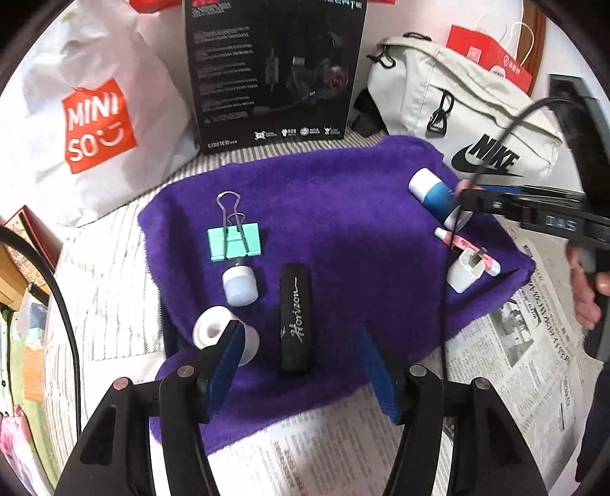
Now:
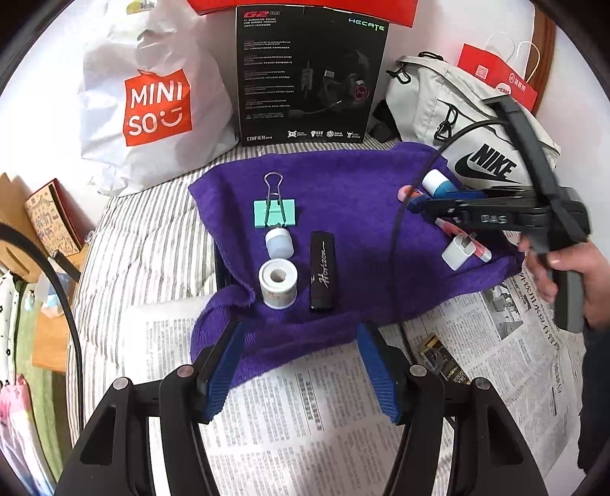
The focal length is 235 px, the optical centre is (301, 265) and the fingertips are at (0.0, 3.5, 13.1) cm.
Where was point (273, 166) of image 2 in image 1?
[230, 181]
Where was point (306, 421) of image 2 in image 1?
[287, 488]
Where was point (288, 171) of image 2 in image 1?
[250, 183]
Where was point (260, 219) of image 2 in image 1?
[217, 250]
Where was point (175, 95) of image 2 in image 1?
[111, 109]
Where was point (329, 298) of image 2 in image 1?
[304, 355]
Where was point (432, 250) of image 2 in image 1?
[432, 270]
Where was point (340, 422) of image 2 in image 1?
[326, 487]
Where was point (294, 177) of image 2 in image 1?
[260, 190]
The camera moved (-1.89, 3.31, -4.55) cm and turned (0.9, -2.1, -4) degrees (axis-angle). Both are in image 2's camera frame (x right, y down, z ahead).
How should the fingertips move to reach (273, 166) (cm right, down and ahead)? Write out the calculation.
In image 1: (230, 181)
Lens distortion: small
With the camera's turn undone = (230, 181) rotated by (-0.9, 2.1, 4) degrees = (245, 182)
Parallax in x = 245 - 273 = -28 px
Pixels from centre = 245 - 301 = -56 px
Depth = (focal length * move right - pixels from centre * move ahead) / parallax = (235 * (-1.89) - (-56) * (-4.55)) / (-28) = (-444.15 - 254.8) / (-28) = -698.95 / (-28) = 25.0 cm
Right of the camera ≈ -3.2 cm
Down from the camera ≈ -11.2 cm
From the fingertips = (right, down, depth) - fingertips = (-3.2, -11.2, 25.0) - (0.0, 3.5, 13.1) = (-3.2, -14.7, 11.9) cm
Would closing now pinch that exact spot? no
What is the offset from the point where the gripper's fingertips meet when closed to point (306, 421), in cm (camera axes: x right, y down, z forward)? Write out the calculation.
In image 1: (287, 488)
Lens distortion: too large to triangulate
Depth ≈ 14.4 cm
Right of the camera ≈ 0.3 cm
Down from the camera ≈ 11.4 cm
From the fingertips = (right, down, depth) - fingertips = (0.3, 11.4, 14.4) - (0.0, 3.5, 13.1) = (0.3, 7.9, 1.3) cm
Would closing now pinch that exact spot? no
